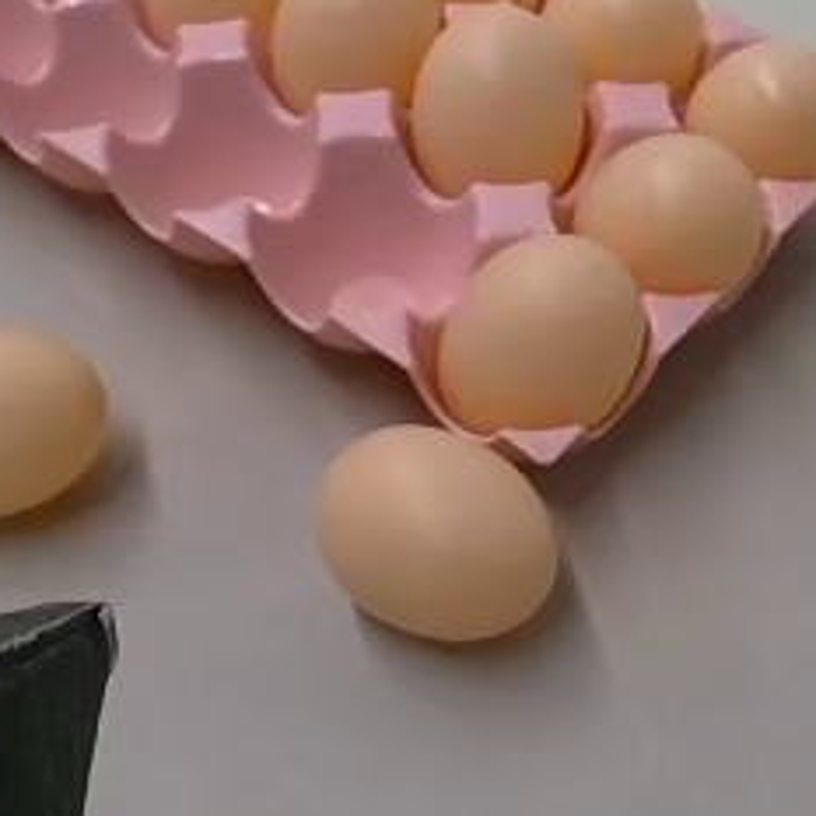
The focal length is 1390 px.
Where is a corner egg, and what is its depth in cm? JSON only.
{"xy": [439, 527], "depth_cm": 25.1}
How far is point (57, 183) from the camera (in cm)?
35.8
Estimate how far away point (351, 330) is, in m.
0.29
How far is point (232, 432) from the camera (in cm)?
30.7
